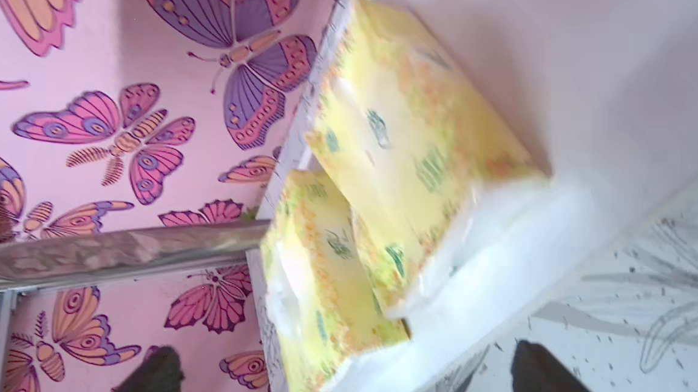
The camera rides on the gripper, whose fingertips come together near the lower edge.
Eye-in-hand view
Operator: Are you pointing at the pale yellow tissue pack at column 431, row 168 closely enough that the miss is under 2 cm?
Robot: No.
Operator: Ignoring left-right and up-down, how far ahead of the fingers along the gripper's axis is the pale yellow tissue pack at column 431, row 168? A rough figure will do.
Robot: 8 cm.
